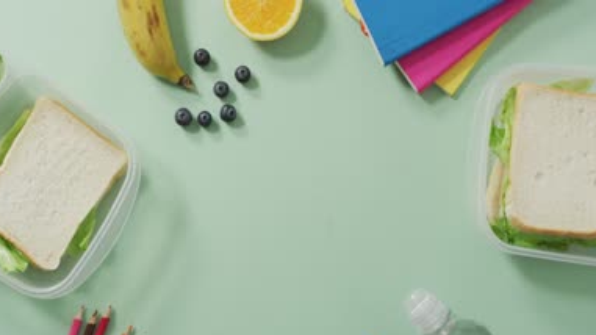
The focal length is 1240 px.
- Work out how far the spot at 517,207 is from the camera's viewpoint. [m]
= 1.007
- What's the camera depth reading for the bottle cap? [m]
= 1.006
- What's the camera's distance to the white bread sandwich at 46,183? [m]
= 1.028
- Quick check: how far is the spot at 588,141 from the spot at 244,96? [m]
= 0.290
